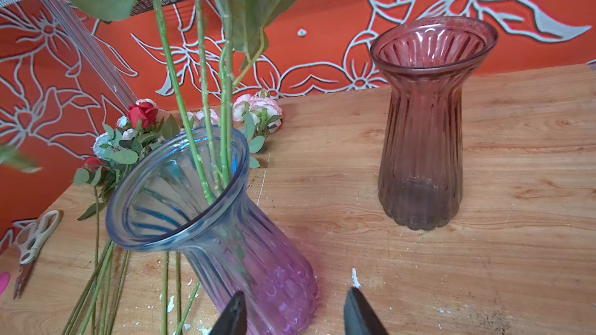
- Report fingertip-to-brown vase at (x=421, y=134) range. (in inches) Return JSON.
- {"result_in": 8.3}
